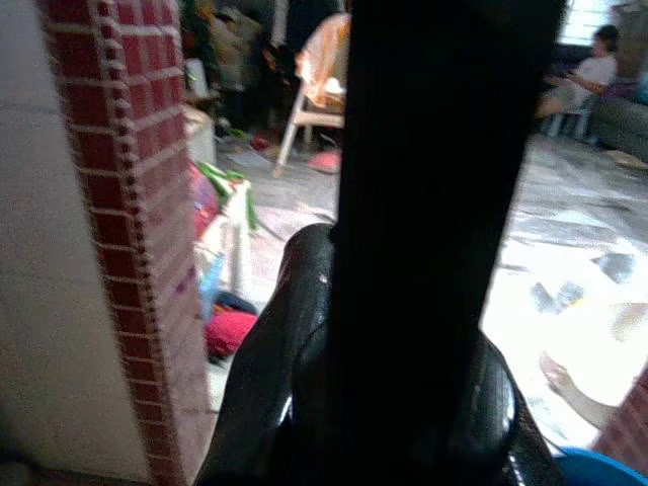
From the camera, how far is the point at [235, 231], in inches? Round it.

About 48 inches from the camera.

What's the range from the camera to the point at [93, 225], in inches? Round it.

Roughly 21 inches.

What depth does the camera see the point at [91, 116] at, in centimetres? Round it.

46 centimetres, roughly.

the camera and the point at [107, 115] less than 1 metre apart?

yes

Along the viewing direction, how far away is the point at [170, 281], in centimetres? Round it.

It's about 64 centimetres away.

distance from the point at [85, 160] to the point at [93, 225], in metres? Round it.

It's about 0.09 metres.

